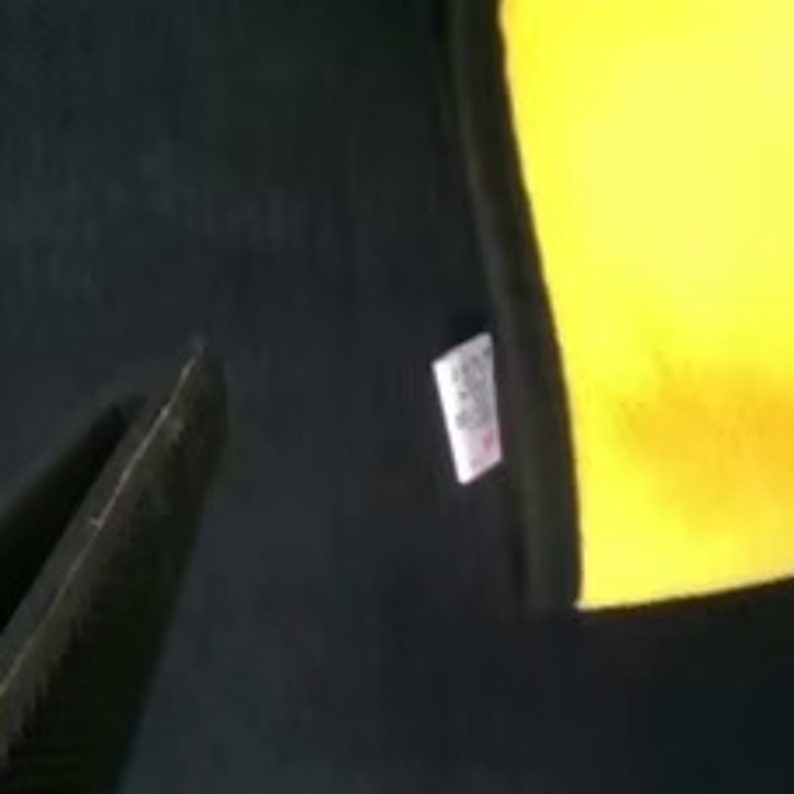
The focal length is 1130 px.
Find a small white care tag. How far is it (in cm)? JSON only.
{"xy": [463, 369], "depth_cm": 20.4}
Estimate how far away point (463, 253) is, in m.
0.199
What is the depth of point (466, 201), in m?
0.197
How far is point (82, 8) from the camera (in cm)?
18.3
